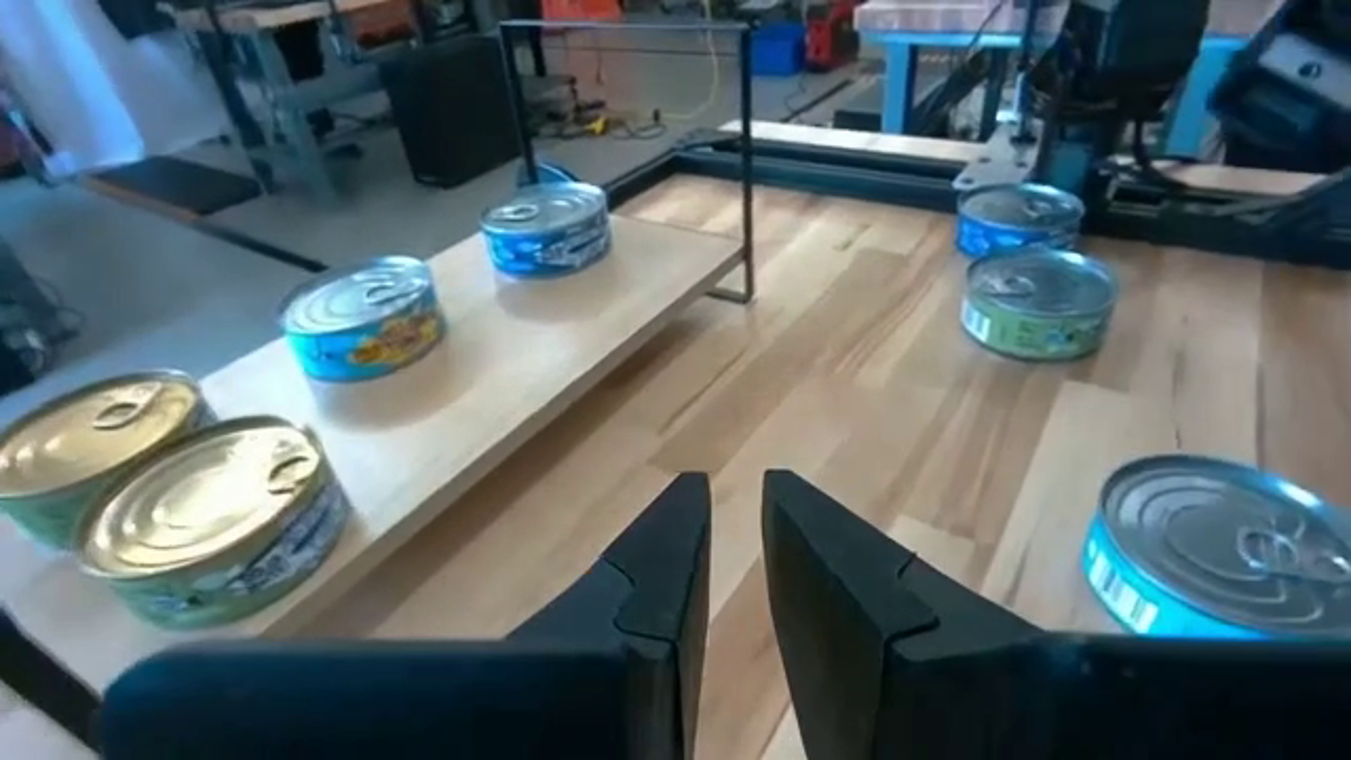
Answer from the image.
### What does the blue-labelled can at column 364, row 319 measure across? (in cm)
7.7 centimeters or so.

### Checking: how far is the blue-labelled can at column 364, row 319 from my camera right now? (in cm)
I'd estimate 35.8 centimeters.

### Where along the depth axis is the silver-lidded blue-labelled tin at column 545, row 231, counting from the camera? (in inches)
17.1 inches.

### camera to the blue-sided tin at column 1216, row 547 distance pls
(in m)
0.251 meters from the camera.

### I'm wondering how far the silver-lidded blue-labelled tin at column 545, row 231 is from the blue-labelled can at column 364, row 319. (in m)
Somewhere around 0.128 meters.

